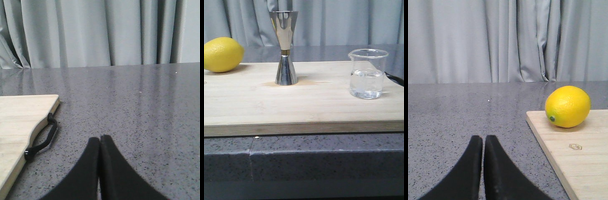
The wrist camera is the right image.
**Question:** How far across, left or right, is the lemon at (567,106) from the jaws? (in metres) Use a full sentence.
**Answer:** Measured left/right from the fingertips, the lemon at (567,106) sits 0.134 m to the right.

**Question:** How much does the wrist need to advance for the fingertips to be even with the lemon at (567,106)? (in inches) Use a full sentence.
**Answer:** Depth-wise, along the approach, the lemon at (567,106) lies in front of the fingers by 7.8 in.

